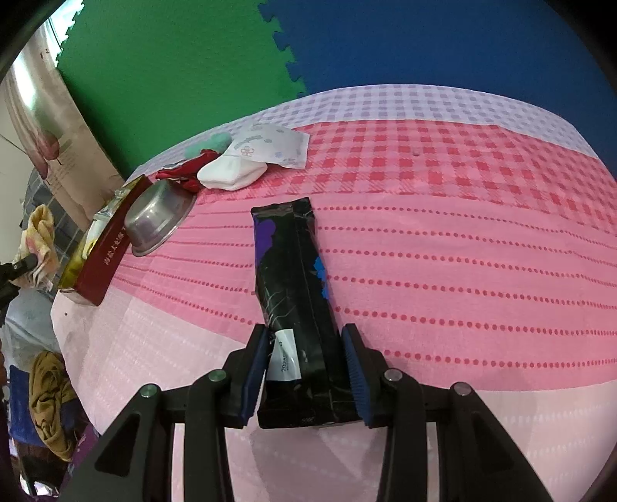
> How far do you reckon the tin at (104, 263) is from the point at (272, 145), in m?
About 0.281 metres
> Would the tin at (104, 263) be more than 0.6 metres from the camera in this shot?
No
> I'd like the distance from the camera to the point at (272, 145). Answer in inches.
About 9.7 inches
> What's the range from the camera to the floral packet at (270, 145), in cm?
About 24.7 centimetres
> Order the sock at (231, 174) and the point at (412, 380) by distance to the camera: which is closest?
The point at (412, 380)
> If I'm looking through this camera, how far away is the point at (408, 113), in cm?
About 26.1 centimetres
